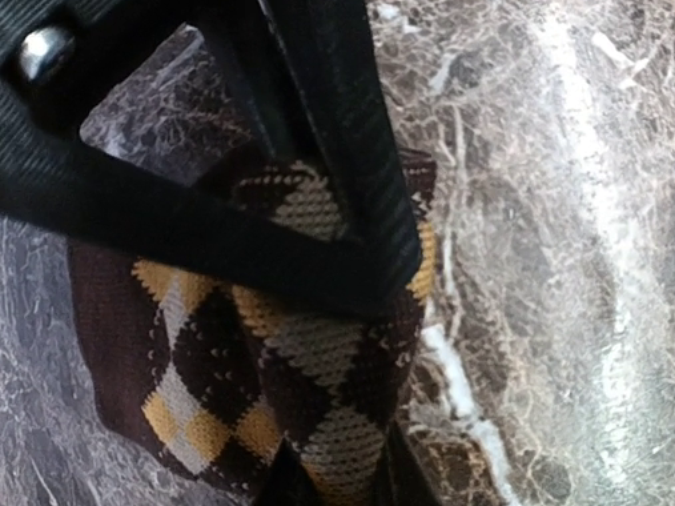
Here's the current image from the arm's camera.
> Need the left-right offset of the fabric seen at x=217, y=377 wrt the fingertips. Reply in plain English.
Taken left-right from the claw, the fabric seen at x=217, y=377 is located 3 cm left.
